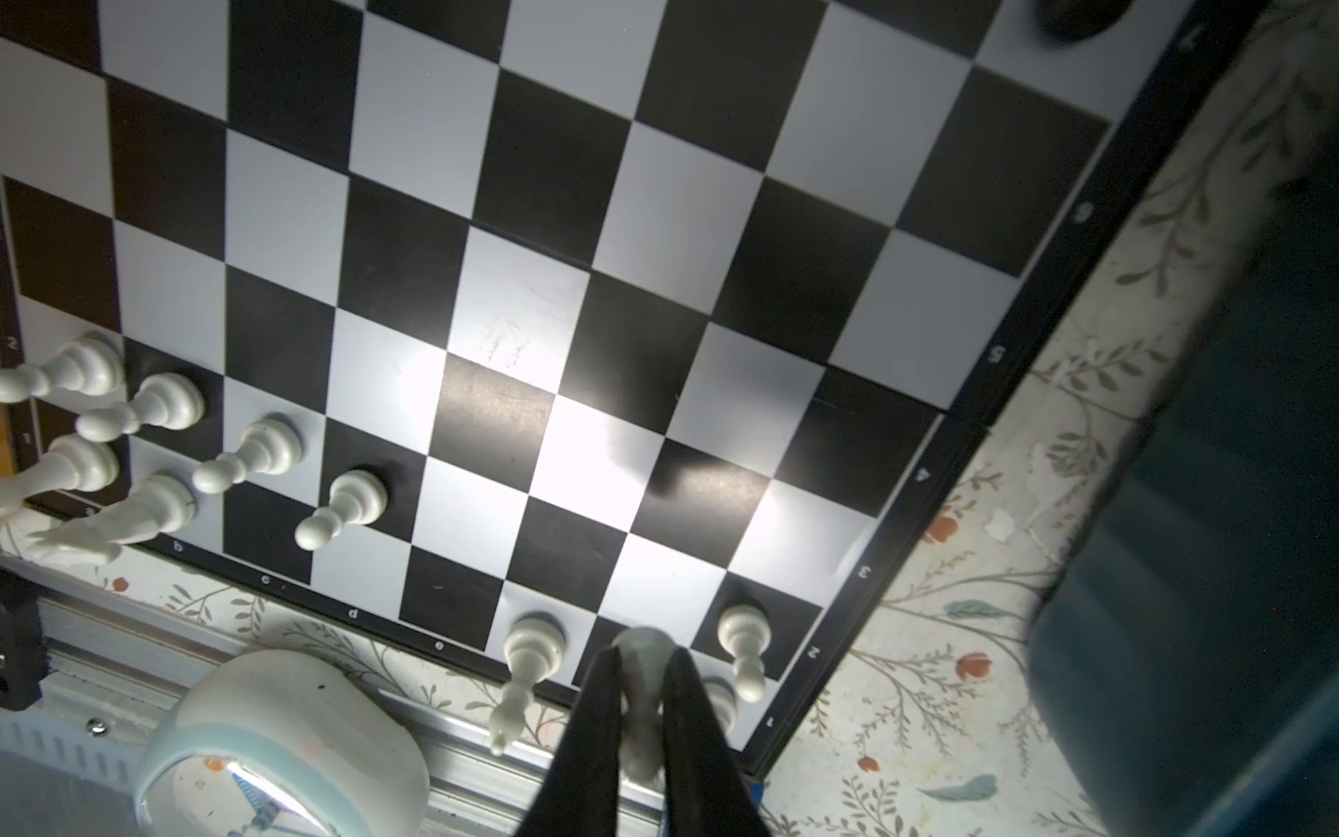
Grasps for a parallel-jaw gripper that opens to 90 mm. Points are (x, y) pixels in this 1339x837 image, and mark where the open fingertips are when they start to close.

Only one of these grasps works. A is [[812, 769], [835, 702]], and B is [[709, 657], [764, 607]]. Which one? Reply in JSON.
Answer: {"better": "B", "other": "misses"}

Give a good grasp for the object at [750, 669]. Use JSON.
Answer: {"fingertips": [[693, 599], [808, 669]]}

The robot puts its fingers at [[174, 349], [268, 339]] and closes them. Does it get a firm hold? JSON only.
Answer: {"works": false, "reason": "misses"}

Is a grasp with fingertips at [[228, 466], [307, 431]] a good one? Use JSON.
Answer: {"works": true}

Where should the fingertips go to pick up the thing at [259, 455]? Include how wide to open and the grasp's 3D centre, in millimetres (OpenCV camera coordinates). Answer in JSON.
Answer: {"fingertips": [[213, 410], [316, 484]], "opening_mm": 34, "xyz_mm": [-111, 11, 137]}

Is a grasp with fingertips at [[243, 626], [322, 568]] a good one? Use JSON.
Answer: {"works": false, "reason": "misses"}

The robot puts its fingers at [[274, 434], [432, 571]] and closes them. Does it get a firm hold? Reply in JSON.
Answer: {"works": false, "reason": "blocked"}

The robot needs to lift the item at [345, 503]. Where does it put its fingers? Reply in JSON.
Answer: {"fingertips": [[328, 575], [388, 425]]}

